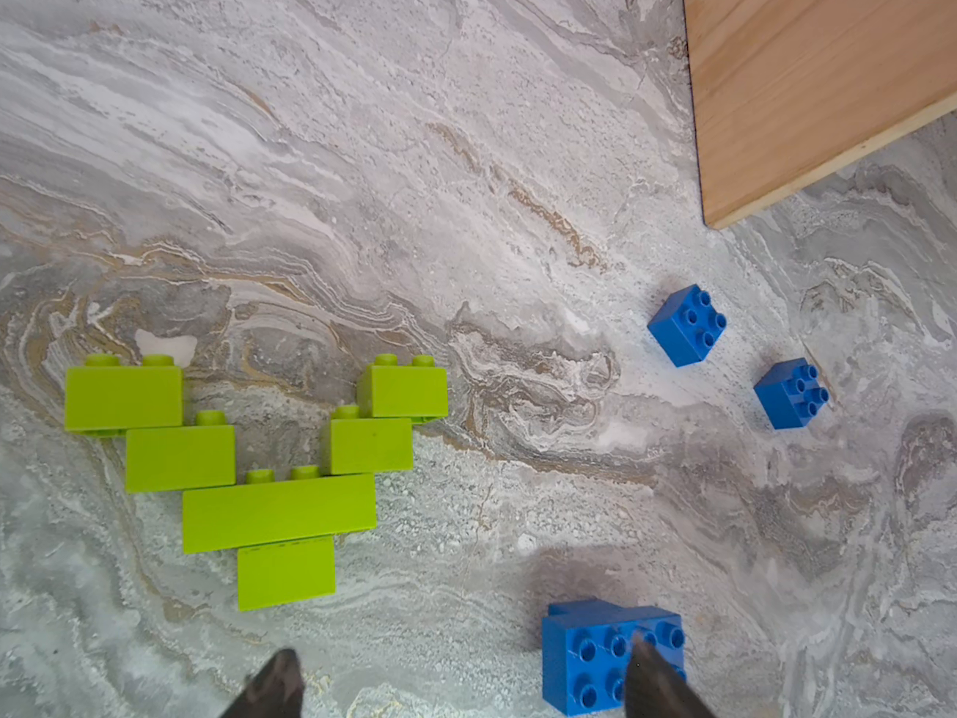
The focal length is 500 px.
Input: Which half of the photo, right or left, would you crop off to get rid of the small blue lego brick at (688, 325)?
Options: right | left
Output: right
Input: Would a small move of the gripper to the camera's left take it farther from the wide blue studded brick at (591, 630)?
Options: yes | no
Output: yes
